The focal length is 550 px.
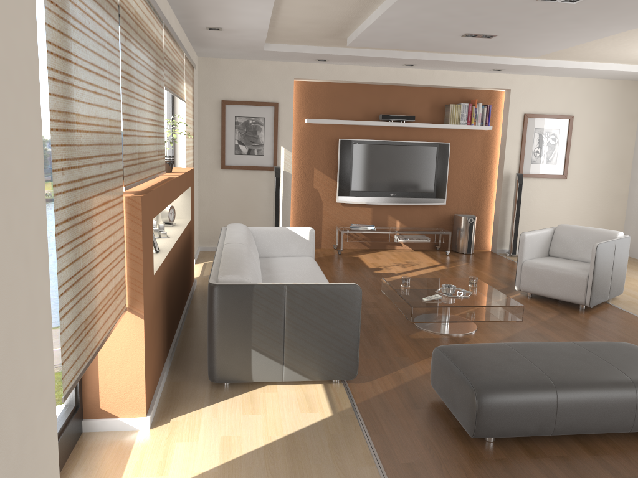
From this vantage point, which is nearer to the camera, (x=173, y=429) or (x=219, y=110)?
(x=173, y=429)

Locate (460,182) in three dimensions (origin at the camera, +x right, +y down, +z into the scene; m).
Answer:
(2.06, -0.82, 8.01)

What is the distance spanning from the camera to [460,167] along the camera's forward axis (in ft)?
26.2

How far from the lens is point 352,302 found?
10.9ft

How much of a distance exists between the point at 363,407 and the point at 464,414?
60 centimetres

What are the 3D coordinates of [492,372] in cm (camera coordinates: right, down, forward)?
(90, 69, 286)

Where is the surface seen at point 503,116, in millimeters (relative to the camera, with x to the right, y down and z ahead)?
(2613, -1737, 7841)

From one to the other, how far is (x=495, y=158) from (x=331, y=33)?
354cm

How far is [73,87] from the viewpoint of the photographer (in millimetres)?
1840

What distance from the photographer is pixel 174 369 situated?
3.59 metres

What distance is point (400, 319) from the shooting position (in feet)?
15.7

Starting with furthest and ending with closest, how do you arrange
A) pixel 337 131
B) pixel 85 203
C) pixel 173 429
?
1. pixel 337 131
2. pixel 173 429
3. pixel 85 203

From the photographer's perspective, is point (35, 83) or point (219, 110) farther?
point (219, 110)

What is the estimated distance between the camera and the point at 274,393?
10.8 ft

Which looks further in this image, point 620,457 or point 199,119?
point 199,119

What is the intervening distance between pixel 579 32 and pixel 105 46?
4.15 meters

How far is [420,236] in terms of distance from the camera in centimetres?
784

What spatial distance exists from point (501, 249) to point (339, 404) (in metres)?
5.48

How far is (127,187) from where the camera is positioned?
8.88 feet

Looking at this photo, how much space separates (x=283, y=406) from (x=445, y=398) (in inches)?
36.0

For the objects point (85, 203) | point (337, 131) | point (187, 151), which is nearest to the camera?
point (85, 203)

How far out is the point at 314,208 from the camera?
7793 mm

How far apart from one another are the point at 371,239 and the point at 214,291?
4708 millimetres
